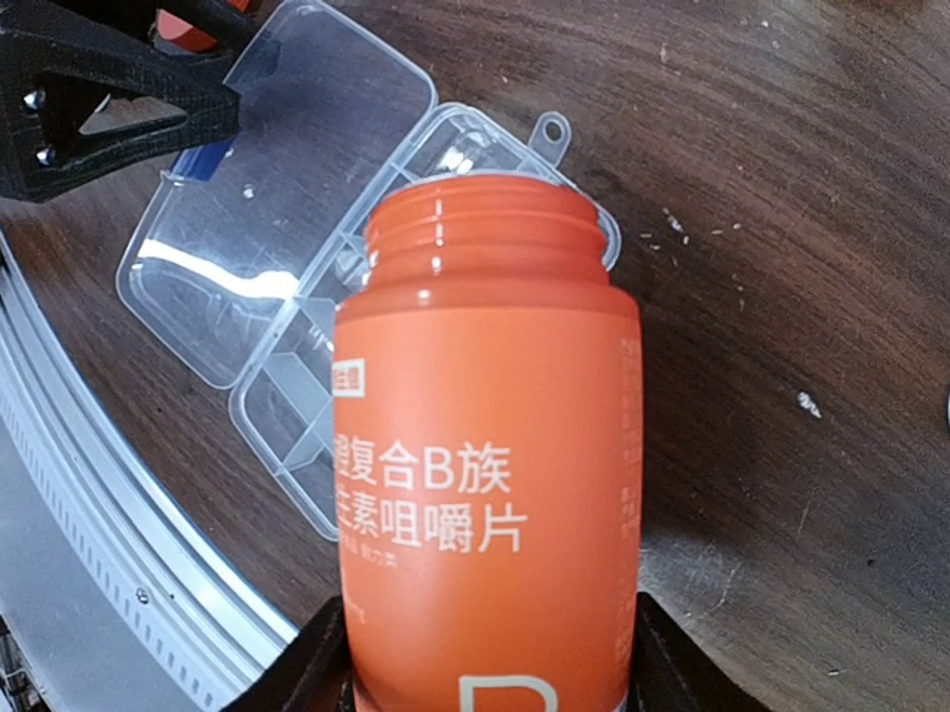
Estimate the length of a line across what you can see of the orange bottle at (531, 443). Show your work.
Physical size ≈ 4.5 cm
Edges: (336, 443), (641, 443)
Size in pixels = 641 - 336 = 305 px
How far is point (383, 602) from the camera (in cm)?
6.2
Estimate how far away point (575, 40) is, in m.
0.131
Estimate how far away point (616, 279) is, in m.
0.133
